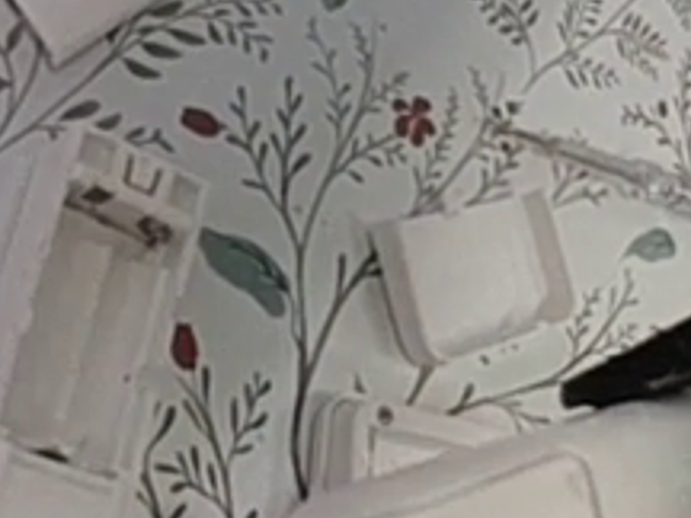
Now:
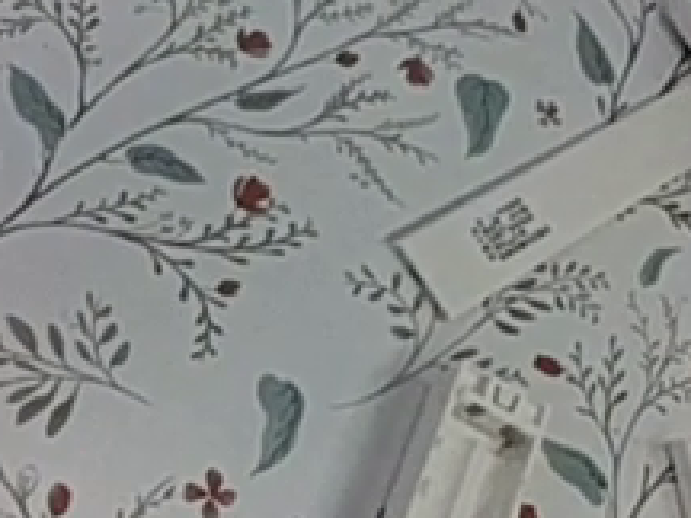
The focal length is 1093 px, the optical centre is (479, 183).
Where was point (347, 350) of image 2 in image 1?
out of view
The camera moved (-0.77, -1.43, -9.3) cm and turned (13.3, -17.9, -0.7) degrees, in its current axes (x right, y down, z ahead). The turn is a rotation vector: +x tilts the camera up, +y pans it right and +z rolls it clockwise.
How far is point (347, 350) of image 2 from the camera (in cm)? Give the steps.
In image 1: out of view, so can't triangulate
Estimated depth ≈ 29.9 cm
